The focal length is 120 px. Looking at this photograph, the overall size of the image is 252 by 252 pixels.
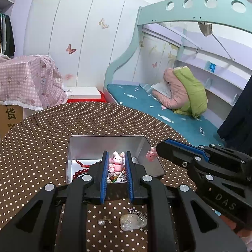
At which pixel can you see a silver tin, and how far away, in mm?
(84, 145), 210 mm

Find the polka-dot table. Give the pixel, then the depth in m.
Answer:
(37, 139), 0.241 m

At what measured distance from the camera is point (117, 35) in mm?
1238

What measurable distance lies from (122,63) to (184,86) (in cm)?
85.8

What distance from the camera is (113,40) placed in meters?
1.273

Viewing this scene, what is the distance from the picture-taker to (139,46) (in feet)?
4.714

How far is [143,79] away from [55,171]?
1829mm

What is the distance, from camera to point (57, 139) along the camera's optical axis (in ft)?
0.862

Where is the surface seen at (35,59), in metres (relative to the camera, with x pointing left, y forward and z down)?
(0.694, 0.651, -0.528)

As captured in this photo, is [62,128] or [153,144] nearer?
[62,128]

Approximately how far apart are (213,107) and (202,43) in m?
0.988

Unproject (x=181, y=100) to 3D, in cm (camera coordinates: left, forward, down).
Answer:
(-62.4, 124.2, -28.1)

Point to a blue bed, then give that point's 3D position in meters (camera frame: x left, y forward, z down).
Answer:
(166, 111), at (-0.450, 1.302, -0.157)

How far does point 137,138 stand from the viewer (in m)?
0.237

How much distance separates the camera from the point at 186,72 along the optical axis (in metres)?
1.252

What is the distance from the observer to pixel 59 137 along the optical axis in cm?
27.0

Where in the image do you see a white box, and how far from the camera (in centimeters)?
(86, 93), 132.4 centimeters

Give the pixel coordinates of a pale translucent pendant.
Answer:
(132, 221)

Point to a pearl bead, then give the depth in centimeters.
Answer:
(101, 221), 13.9 centimeters

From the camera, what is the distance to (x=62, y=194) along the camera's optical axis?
0.062 metres

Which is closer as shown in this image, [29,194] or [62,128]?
[29,194]

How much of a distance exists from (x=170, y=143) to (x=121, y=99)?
3.922 feet

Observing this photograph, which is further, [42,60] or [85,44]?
[85,44]
